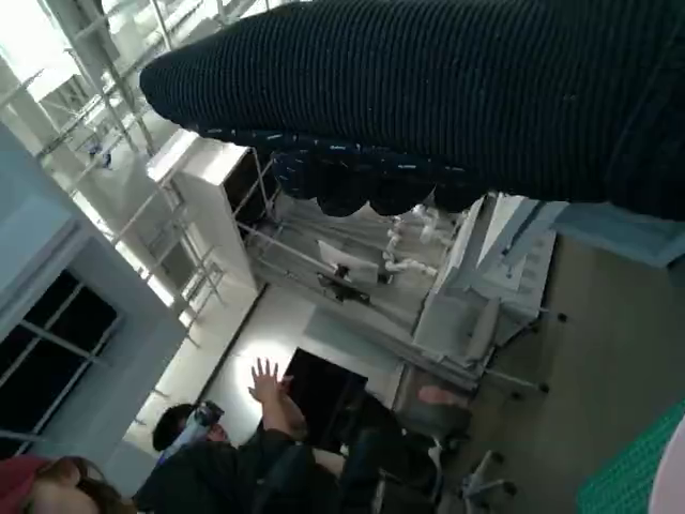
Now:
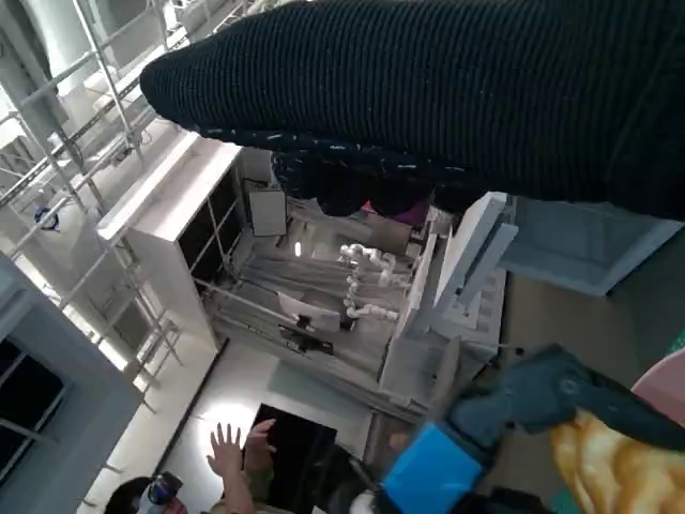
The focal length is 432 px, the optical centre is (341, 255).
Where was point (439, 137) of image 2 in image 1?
on the gripper
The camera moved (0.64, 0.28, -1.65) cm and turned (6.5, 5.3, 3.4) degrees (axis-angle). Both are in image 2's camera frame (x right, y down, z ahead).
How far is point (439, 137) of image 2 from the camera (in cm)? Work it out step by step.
Match in image 1: it moves with the camera, so can't triangulate
Estimated depth ≈ 7.0 cm
